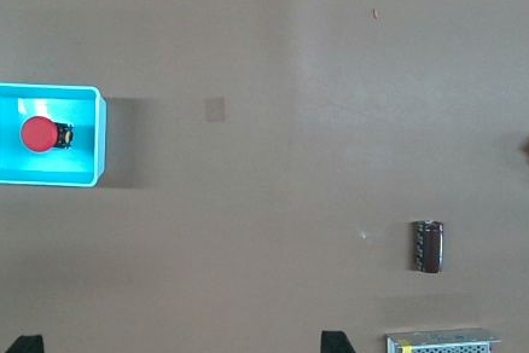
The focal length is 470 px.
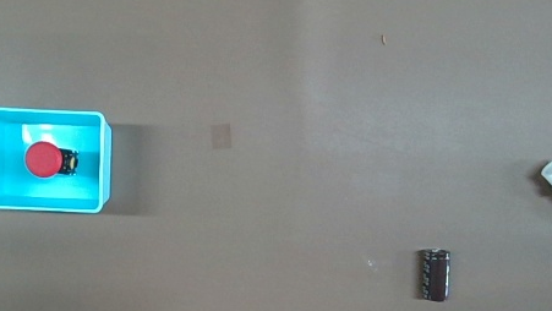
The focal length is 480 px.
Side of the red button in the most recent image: left.
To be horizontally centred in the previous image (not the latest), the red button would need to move right.
